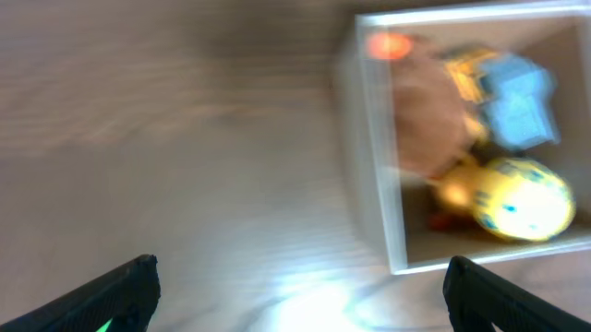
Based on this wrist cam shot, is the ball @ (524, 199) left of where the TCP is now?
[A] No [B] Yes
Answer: [A]
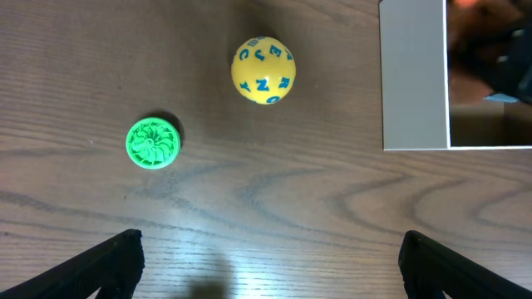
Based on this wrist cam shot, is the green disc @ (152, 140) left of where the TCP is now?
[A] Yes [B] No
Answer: [A]
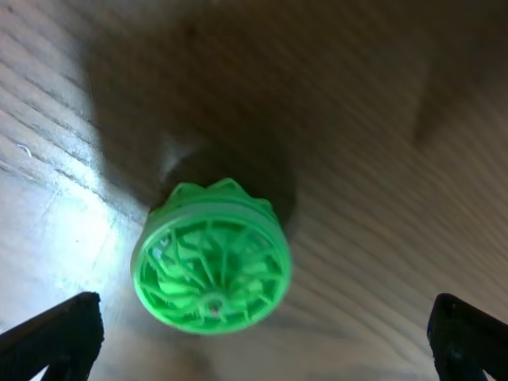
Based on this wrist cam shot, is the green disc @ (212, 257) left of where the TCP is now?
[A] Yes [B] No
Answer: [A]
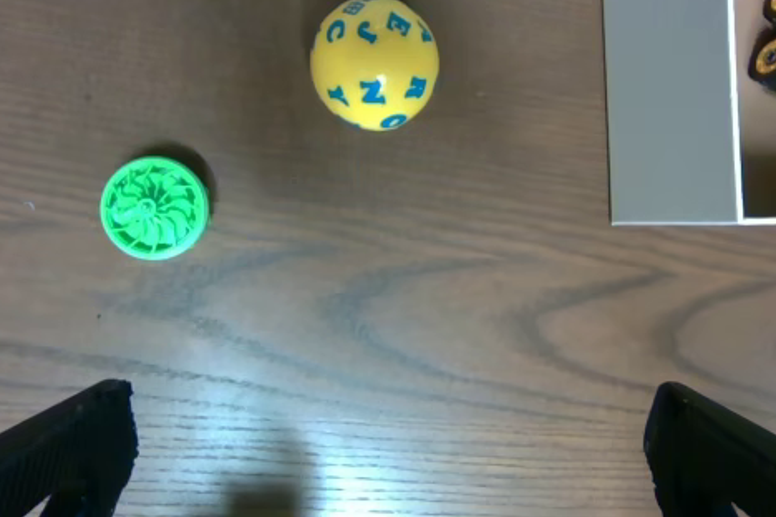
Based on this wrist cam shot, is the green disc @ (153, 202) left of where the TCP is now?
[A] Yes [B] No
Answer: [A]
